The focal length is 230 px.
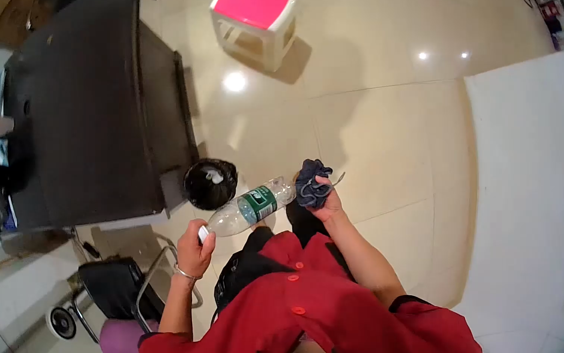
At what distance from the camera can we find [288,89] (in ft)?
4.013

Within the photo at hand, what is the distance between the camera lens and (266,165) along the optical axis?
1.312 metres

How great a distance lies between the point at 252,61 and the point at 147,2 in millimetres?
974

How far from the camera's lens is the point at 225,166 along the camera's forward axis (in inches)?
42.21

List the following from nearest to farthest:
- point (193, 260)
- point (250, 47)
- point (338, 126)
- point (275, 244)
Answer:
point (193, 260) → point (275, 244) → point (250, 47) → point (338, 126)

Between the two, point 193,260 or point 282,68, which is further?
point 282,68

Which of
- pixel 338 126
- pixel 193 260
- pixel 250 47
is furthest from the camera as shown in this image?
pixel 338 126

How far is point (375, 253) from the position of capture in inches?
17.00

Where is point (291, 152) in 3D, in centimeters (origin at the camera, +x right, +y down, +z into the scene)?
(5.3, -13.9, 130.4)

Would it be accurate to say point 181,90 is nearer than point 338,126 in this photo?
Yes

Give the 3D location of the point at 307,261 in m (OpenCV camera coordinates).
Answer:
(0.062, 0.204, 0.522)

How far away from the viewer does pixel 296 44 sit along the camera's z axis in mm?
1134

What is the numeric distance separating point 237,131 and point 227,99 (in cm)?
19.0

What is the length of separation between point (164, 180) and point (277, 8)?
886mm

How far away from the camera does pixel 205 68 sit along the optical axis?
3.785 feet

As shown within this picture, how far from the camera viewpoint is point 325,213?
1.657ft

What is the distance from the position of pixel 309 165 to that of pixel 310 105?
86.0cm

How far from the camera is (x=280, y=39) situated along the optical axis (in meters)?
0.865

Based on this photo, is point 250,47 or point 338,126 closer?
point 250,47

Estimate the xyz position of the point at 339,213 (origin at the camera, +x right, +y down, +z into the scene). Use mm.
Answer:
(128, 84, 498)

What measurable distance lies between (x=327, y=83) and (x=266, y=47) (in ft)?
1.436

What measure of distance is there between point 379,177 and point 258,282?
1133 mm

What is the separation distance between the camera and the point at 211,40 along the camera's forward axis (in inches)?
43.08
